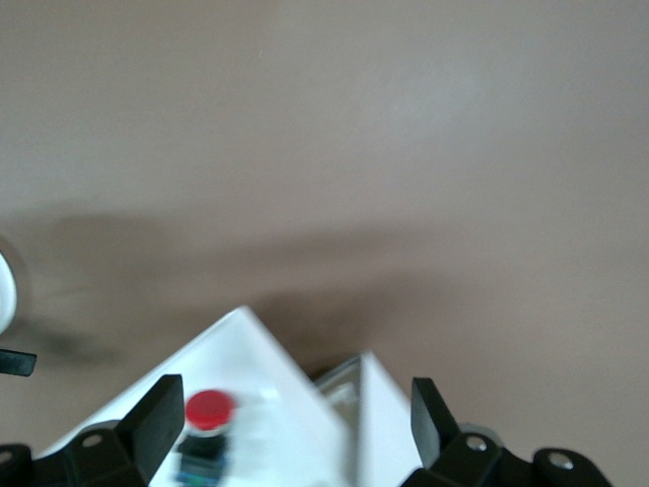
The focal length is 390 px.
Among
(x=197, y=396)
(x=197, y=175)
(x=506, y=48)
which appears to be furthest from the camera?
(x=197, y=175)

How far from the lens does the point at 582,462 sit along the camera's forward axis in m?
0.095

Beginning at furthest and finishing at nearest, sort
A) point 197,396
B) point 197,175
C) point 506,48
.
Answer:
point 197,175 → point 506,48 → point 197,396

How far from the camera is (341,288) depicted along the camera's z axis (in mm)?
433

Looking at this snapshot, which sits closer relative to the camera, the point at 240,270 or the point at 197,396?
the point at 197,396

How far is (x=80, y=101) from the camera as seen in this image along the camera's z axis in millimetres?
425

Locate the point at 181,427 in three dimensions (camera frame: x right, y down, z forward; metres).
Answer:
(-0.056, 0.070, 0.149)

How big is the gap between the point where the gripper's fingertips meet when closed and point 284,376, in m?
0.163

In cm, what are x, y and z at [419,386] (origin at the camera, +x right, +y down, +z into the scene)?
(3.2, 4.9, 13.7)

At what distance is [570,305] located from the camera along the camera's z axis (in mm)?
411

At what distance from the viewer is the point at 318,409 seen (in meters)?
0.320

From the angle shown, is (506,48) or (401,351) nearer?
(506,48)

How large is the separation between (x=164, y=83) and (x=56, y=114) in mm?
132

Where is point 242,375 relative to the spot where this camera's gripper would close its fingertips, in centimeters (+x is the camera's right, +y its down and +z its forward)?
(-5.8, 4.7, 15.6)

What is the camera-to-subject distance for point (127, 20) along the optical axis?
15.94 inches

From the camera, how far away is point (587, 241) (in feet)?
1.305

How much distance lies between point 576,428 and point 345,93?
44.5 centimetres

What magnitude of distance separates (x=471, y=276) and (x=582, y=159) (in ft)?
0.516

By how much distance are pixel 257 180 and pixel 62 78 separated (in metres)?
0.240

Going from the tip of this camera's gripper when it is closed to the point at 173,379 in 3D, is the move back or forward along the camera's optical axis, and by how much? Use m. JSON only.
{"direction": "back", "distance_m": 0.021}

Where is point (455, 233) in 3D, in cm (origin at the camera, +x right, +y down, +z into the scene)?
(13.5, -1.2, 41.0)

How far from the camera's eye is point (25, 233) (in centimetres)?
46.1

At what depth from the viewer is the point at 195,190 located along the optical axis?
430mm

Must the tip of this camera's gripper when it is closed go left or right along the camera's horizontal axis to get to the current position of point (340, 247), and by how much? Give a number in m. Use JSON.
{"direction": "right", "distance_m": 0.025}

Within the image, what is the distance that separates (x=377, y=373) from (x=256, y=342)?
172 millimetres

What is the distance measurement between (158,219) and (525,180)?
1.293 feet

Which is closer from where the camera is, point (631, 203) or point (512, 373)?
point (631, 203)
